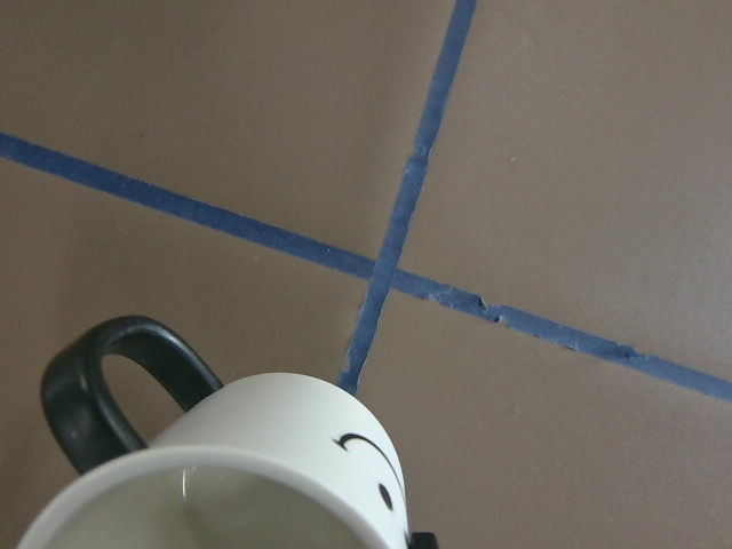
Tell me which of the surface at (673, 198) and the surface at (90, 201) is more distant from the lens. The surface at (673, 198)
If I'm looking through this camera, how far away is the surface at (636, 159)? Approx. 26.0 cm
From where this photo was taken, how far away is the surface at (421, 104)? Approx. 24.7 cm
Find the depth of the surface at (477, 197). Approx. 24.9 cm
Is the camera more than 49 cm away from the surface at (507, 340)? No
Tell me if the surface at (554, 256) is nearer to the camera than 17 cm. No
